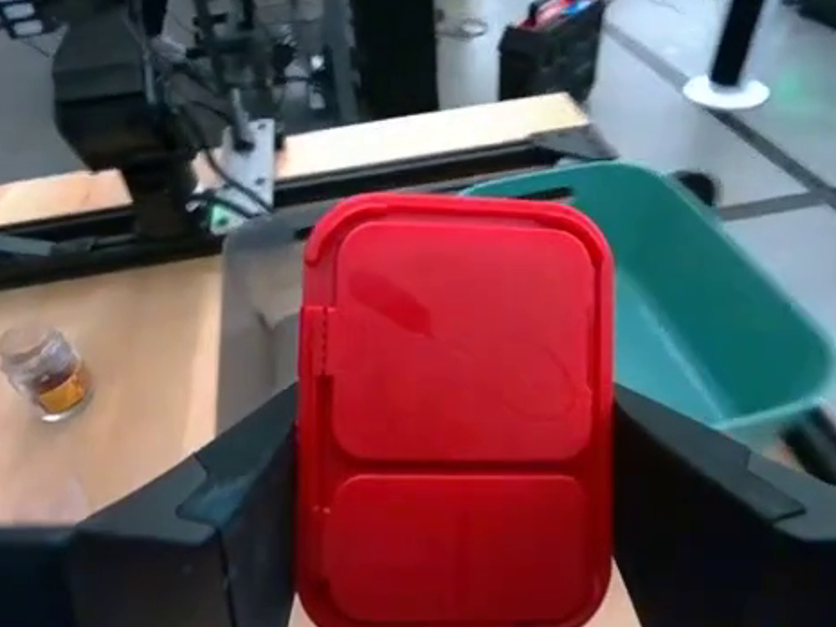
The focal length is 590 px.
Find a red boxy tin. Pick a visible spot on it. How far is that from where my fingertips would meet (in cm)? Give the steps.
Where the fingertips would meet: pixel (442, 411), depth ≈ 10.9 cm
Red boxy tin: pixel (458, 409), depth ≈ 8.7 cm
Ahead = object depth - fingertip depth = 8.7 - 10.9 = -2.2 cm
Right of the fingertips ≈ 0.0 cm
Down from the fingertips ≈ -0.4 cm
Total distance = sqrt(ahead^2 + right^2 + down^2) = sqrt((-2.2)^2 + 0.0^2 + (-0.4)^2) = 2.2 cm
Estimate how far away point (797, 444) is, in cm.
32.6
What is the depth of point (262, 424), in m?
0.09
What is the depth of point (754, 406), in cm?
31.2
